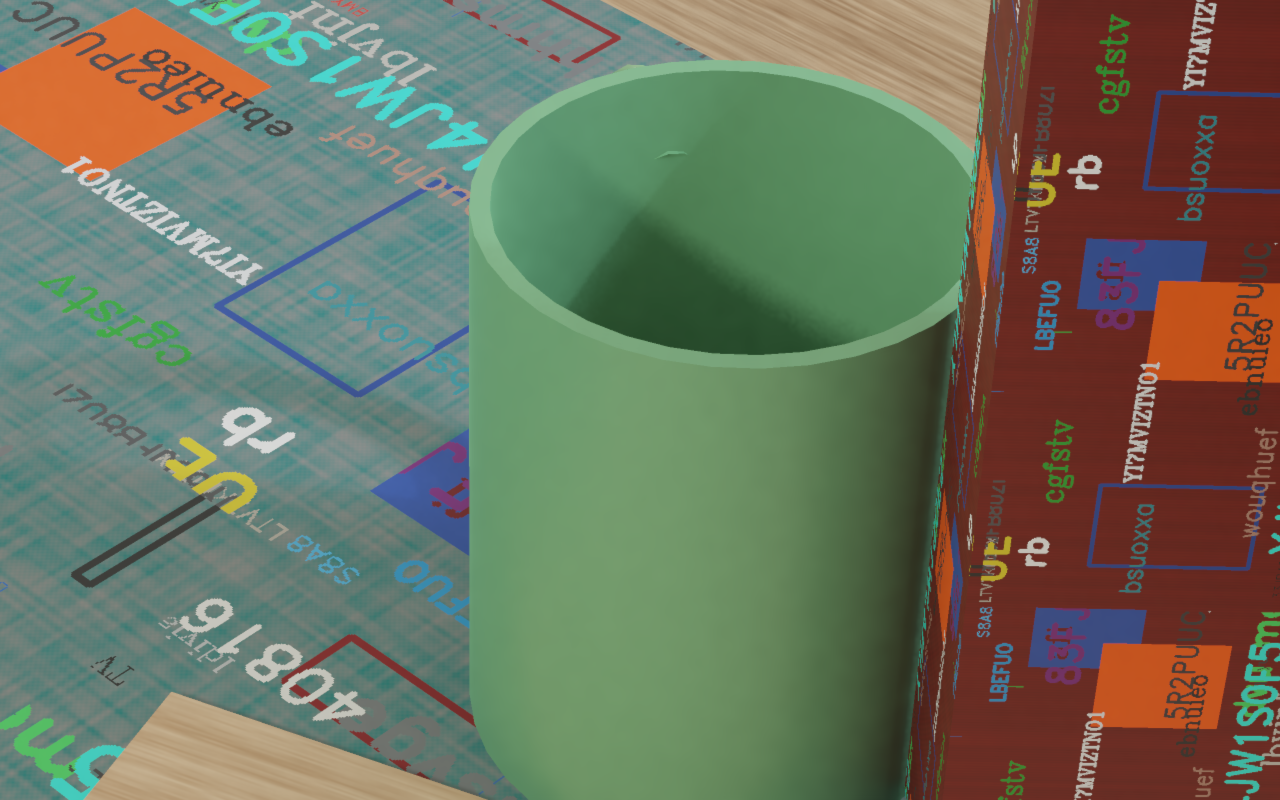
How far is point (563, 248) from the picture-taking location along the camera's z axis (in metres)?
0.529

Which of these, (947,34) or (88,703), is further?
(947,34)

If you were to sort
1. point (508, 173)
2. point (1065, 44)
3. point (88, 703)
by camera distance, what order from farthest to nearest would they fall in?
point (88, 703)
point (508, 173)
point (1065, 44)

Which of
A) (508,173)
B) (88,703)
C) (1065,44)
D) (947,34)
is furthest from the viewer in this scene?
(947,34)

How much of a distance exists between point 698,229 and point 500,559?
0.217ft

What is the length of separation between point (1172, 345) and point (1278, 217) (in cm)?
2.3

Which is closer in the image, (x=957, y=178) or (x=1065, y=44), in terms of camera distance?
(x=1065, y=44)

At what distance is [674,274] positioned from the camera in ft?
1.784

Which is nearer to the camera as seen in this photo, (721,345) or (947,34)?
(721,345)

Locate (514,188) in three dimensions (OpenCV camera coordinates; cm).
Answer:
(-1.9, -3.2, 50.9)

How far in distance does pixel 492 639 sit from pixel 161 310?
135 mm

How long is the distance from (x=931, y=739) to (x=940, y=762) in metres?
0.013

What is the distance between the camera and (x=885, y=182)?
0.522 metres

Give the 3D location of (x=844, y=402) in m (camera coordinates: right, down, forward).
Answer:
(0.028, 0.000, 0.470)

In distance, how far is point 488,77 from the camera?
69.3 cm

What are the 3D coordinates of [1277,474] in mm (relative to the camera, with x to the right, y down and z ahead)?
(83, 10, 442)

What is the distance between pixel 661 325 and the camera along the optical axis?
0.550 m

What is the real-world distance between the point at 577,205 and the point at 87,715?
11.4 centimetres

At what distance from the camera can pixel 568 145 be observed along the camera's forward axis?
518mm

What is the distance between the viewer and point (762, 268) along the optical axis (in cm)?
54.3

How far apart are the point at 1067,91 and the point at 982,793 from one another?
0.117 metres

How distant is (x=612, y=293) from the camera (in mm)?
542

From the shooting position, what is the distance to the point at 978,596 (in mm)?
455
